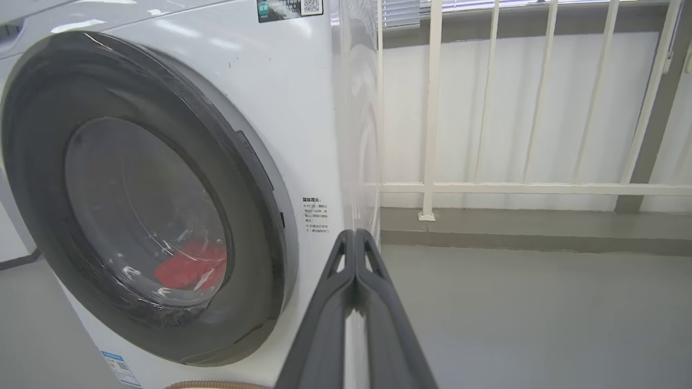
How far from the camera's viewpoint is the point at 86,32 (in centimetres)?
25.0

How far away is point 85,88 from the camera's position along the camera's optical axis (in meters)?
0.288

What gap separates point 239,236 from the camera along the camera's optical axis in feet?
0.993

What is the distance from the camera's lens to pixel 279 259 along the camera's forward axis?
287 mm

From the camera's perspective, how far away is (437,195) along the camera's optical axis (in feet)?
3.773

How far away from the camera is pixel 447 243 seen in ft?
3.312

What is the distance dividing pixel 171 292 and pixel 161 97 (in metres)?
0.332

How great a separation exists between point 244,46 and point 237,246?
0.217 m

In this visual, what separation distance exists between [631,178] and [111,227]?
163.0cm

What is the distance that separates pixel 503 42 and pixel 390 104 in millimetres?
444

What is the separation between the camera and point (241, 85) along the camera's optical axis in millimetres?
276

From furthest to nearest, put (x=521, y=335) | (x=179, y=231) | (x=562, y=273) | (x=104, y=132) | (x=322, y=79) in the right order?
(x=562, y=273) > (x=521, y=335) > (x=179, y=231) > (x=104, y=132) > (x=322, y=79)

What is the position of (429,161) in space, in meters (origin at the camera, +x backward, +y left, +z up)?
(-1.006, -0.322, 0.121)

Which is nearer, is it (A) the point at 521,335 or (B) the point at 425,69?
(A) the point at 521,335

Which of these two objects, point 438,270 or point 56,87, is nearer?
point 56,87

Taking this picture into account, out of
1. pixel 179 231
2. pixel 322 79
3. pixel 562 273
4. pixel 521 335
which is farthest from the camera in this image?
pixel 562 273

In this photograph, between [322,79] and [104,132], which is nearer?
[322,79]

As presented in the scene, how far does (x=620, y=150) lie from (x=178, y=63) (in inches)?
56.41

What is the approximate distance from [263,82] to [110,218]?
0.399m

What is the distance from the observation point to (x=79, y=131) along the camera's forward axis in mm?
345

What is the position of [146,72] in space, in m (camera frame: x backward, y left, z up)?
(-0.247, 0.190, 0.116)

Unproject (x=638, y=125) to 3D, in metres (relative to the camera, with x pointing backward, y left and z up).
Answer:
(-0.916, -1.078, 0.249)

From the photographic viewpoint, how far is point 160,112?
0.905ft
